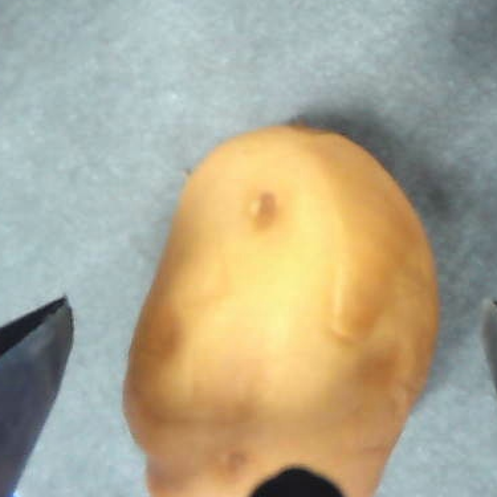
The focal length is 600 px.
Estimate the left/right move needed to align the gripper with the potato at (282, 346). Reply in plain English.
Just about 1 mm to the left.
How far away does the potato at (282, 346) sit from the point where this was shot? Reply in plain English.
It's 105 mm away.
